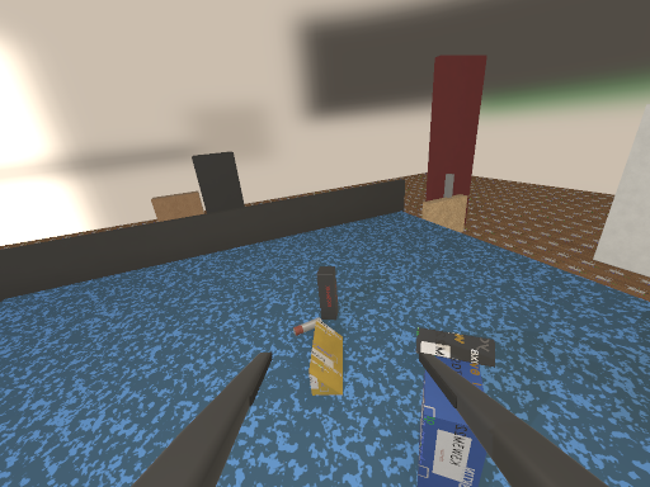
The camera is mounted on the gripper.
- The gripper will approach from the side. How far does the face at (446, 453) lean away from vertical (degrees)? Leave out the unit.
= 0
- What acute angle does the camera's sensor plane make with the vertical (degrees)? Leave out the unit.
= 23
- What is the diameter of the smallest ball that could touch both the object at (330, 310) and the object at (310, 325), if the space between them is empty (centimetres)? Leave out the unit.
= 0.8
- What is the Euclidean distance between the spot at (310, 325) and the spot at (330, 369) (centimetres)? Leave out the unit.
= 10.3
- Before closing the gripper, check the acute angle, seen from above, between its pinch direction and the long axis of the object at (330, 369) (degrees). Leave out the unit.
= 87
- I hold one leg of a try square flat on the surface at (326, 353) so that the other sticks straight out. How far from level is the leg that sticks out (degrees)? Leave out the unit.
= 44
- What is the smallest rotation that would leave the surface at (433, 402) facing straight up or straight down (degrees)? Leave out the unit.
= 0
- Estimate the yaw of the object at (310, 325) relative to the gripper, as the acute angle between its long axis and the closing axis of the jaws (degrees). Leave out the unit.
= 28
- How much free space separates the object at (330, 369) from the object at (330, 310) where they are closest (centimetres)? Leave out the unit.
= 4.1
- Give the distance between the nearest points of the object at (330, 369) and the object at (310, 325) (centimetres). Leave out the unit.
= 1.9
